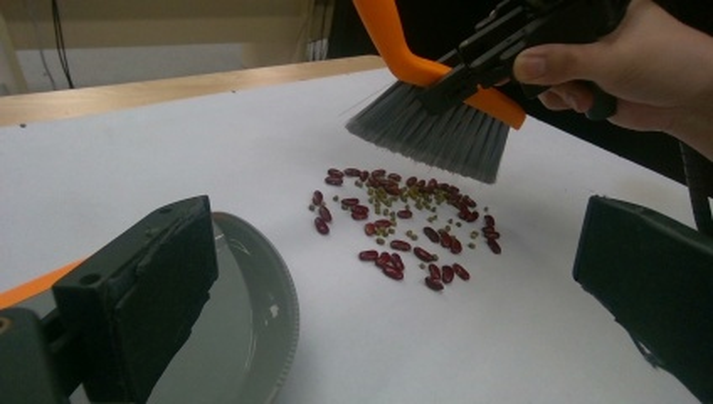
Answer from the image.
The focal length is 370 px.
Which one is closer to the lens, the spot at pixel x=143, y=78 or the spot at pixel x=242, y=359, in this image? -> the spot at pixel x=242, y=359
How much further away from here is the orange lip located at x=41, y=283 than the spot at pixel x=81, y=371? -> 13.8 centimetres
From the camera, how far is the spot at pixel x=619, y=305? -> 7.9 centimetres
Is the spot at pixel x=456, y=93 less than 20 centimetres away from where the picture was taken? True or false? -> false
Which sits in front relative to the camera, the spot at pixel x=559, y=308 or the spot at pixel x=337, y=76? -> the spot at pixel x=559, y=308
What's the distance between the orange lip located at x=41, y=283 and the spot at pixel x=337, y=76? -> 45.2 centimetres
